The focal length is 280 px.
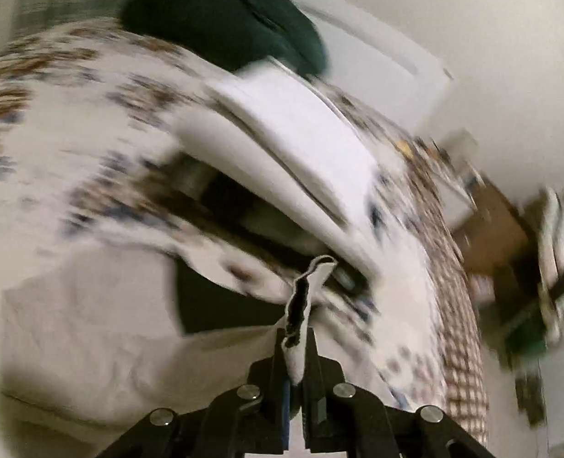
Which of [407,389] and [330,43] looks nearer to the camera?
[407,389]

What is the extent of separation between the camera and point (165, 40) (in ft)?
2.606

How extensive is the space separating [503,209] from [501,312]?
2.937ft

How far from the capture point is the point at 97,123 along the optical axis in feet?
1.296

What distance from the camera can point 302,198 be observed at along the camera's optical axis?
0.312 m

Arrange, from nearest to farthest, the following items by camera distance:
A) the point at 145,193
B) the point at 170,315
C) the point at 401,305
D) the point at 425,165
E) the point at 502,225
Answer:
the point at 170,315 → the point at 145,193 → the point at 401,305 → the point at 425,165 → the point at 502,225

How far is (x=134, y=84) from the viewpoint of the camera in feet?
1.709

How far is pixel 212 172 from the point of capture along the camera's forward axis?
330 millimetres

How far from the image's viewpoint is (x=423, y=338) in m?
0.378

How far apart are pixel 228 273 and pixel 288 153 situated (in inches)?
6.03

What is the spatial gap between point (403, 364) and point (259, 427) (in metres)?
0.344

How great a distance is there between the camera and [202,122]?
28.5 cm

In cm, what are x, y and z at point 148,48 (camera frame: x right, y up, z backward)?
(-43.0, 59.8, -69.7)

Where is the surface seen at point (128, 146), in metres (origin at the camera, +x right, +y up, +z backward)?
(-0.247, 0.140, -0.392)

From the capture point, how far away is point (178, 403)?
19.8 cm

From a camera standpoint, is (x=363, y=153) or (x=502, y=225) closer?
(x=363, y=153)

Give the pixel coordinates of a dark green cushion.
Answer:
(225, 20)

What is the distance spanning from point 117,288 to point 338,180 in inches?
11.00
